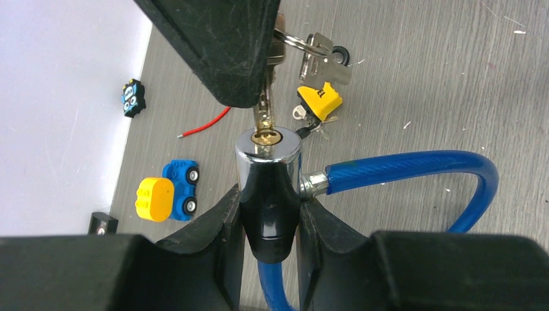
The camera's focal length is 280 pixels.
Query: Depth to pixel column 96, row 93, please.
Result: 54.8 centimetres
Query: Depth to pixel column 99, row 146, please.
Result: 56.7 centimetres
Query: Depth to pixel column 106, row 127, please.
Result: 57.2 centimetres
